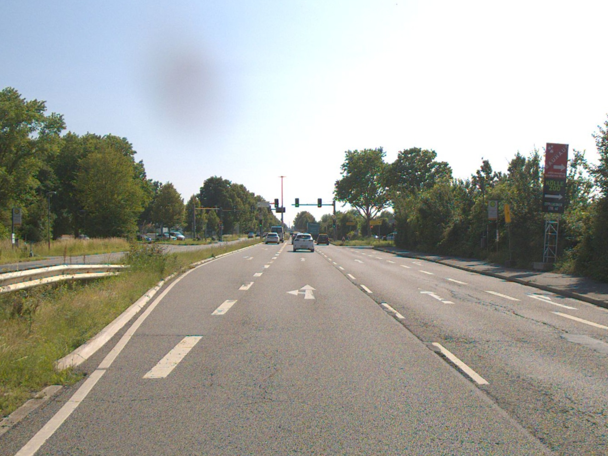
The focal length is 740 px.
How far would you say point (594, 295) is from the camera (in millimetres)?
19773

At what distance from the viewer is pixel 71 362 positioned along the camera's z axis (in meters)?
8.86

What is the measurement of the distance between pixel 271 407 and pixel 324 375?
1.55m

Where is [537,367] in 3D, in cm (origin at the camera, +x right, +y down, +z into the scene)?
(288, 164, 904)

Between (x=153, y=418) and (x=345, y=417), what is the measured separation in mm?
1721

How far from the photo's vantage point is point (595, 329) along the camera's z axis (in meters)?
13.1

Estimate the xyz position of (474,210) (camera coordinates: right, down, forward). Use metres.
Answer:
(11.41, -1.11, 49.21)

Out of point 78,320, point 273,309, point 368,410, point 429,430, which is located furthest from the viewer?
point 273,309

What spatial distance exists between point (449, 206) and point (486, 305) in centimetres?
4211

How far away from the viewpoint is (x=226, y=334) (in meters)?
11.6

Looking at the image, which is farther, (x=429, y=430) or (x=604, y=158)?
(x=604, y=158)

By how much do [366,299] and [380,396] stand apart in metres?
10.2

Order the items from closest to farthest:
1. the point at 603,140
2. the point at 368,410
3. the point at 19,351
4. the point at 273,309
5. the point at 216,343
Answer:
the point at 368,410 < the point at 19,351 < the point at 216,343 < the point at 273,309 < the point at 603,140

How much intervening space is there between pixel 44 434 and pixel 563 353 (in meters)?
7.02

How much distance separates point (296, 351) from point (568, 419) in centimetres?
429

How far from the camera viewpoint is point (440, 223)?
5712cm

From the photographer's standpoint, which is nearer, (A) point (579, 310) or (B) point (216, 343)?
(B) point (216, 343)

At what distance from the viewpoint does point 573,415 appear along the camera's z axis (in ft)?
21.7

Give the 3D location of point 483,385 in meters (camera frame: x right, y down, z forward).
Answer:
(1.91, 1.60, 7.85)

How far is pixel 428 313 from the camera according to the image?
15.0 metres

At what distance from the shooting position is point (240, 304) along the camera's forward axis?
639 inches

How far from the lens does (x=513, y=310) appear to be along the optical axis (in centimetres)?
1599

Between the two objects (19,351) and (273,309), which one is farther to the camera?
(273,309)
